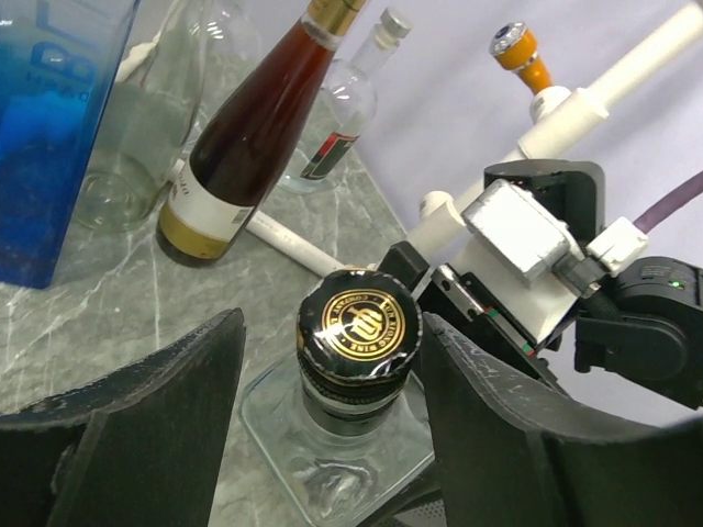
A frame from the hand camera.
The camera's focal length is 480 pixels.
Estimate the distance between the camera and the spot at pixel (222, 474). Use cm.
37.5 cm
How far is the spot at pixel (41, 377) from me, looking through this camera? Use cm.
33.9 cm
What depth does the camera see the spot at pixel (448, 374) at? Use cm.
10.4 cm
Estimate the camera's range to the spot at pixel (405, 336). Use cm.
10.9 cm
What depth does the camera see the spot at pixel (32, 269) at? Use cm.
34.8 cm
What's farther from the viewpoint: the spot at pixel (421, 49) or the spot at pixel (227, 203)?
The spot at pixel (421, 49)
Could you work out the distance between the spot at pixel (32, 269) and the spot at pixel (227, 203)? Use cm.
15.2 cm
